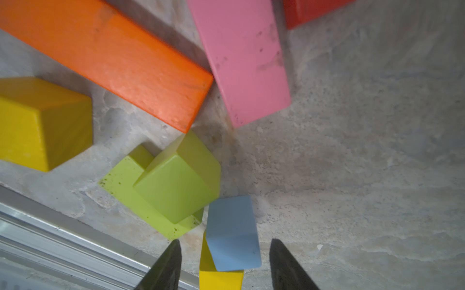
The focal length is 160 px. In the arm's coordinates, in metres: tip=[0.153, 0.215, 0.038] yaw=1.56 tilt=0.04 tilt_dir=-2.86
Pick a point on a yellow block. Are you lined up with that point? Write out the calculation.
Yellow block: pixel (220, 278)
Spot straight below the gripper: (226, 246)
Offset right in the image: about -0.003 m
Offset up in the image: about -0.026 m
Image right, in the arm's axes = (cos(yaw), sin(yaw)) = (cos(1.56), sin(1.56)) = (0.011, 1.000)
Image up, in the arm's axes = (-sin(yaw), cos(yaw)) = (-1.000, 0.011)
Move = offset right * image right + offset up * image up = -0.003 * (0.011, 1.000) + (-0.026) * (-1.000, 0.011) = (0.026, -0.003) m
Target = tip + move = (0.153, 0.215) + (0.026, -0.003) = (0.179, 0.212) m
Distance to move = sqrt(0.026^2 + (-0.003)^2) = 0.026 m
Lined up (within 0.02 m)? 0.026 >= 0.02, so no
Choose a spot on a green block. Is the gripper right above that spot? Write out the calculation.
Green block: pixel (176, 185)
Spot straight below the gripper: (226, 246)
Offset right in the image: about -0.025 m
Offset up in the image: about 0.039 m
Image right, in the arm's axes = (cos(yaw), sin(yaw)) = (cos(1.56), sin(1.56)) = (0.011, 1.000)
Image up, in the arm's axes = (-sin(yaw), cos(yaw)) = (-1.000, 0.011)
Move = offset right * image right + offset up * image up = -0.025 * (0.011, 1.000) + 0.039 * (-1.000, 0.011) = (-0.039, -0.025) m
Target = tip + move = (0.153, 0.215) + (-0.039, -0.025) = (0.114, 0.190) m
Distance to move = sqrt((-0.039)^2 + (-0.025)^2) = 0.046 m
Lined up (within 0.02 m)? 0.046 >= 0.02, so no
